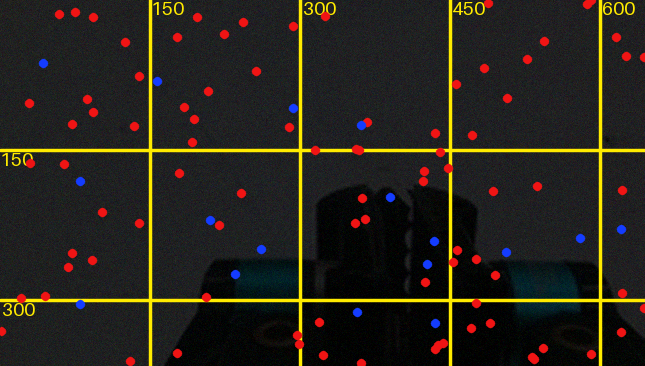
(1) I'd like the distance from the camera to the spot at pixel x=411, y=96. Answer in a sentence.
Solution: The camera depth at the spot at pixel x=411, y=96 is 30.8 cm.
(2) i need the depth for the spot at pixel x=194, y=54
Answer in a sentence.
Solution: The range from the camera to the spot at pixel x=194, y=54 is 32.1 cm.
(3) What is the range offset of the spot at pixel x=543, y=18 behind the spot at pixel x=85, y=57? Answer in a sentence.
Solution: The spot at pixel x=543, y=18 is farther from the camera than the spot at pixel x=85, y=57 by 4.8 cm.
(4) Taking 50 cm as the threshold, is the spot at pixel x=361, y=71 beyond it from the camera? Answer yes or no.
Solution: No
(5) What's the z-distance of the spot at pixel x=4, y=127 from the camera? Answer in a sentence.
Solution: From the viewpoint of this photo, the spot at pixel x=4, y=127 is 27.8 cm away.
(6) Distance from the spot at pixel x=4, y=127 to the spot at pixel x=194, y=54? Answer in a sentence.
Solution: The distance separating the spot at pixel x=194, y=54 and the spot at pixel x=4, y=127 is roughly 9.8 cm.
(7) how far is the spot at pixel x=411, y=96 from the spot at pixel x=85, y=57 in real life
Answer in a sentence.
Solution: Measured point to point, the spot at pixel x=85, y=57 and the spot at pixel x=411, y=96 are 16.7 cm apart.
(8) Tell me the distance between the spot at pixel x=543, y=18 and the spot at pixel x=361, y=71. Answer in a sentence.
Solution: Taking depth into account, the spot at pixel x=543, y=18 and the spot at pixel x=361, y=71 are 12.5 cm apart.
